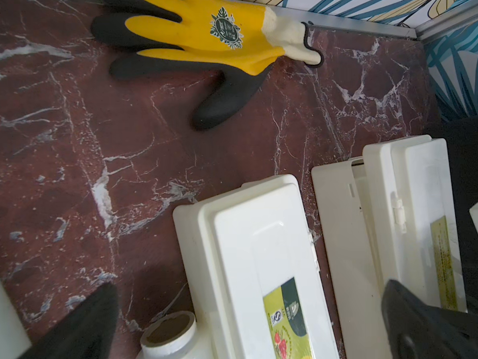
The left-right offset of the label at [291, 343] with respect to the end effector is 29 millimeters right.
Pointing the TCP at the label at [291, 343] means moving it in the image down.
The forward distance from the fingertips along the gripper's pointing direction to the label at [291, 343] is 44 millimeters.
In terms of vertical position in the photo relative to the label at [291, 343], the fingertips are further up.
